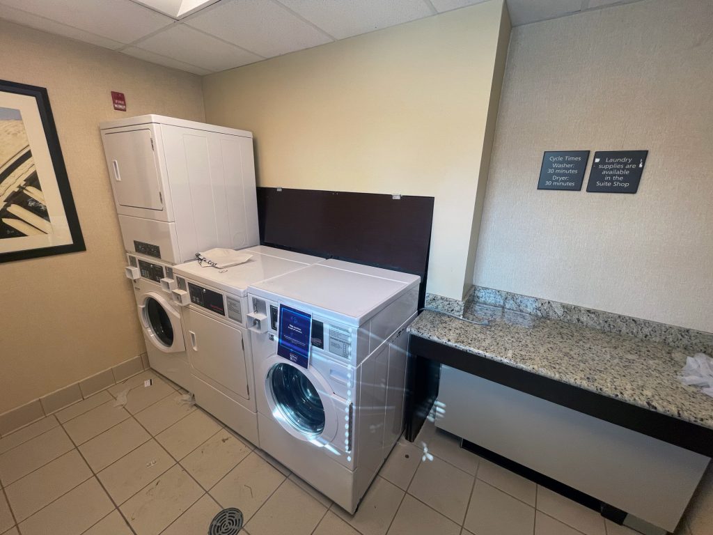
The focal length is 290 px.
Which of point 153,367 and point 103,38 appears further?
point 153,367

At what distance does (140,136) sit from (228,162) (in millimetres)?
505

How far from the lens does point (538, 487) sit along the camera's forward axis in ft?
5.06

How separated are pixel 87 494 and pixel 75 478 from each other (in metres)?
0.16

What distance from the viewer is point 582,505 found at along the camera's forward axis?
4.78ft

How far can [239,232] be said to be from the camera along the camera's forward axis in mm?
2213

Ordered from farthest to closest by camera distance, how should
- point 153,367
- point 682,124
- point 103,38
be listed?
point 153,367 → point 103,38 → point 682,124

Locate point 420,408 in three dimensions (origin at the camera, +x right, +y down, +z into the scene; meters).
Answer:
(0.42, 0.91, 1.89)

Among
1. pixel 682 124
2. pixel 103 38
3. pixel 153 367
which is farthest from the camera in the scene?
pixel 153 367

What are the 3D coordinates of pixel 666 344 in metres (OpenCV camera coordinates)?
(1.53, 0.38, 1.45)

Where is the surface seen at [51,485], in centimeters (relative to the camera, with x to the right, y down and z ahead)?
(-158, 113, 151)

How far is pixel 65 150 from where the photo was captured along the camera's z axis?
70.7 inches

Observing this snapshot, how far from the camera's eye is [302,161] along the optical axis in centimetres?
207

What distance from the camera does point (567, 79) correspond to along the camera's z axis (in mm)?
1431

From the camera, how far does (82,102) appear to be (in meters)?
1.82

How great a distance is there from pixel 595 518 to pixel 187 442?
7.21 ft

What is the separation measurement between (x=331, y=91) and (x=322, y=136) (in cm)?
26

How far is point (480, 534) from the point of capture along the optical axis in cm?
133

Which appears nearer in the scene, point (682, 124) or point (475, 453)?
point (682, 124)

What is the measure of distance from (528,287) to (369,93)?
146 centimetres

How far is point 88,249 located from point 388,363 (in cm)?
212

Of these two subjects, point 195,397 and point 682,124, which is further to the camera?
point 195,397

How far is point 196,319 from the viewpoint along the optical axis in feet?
5.69
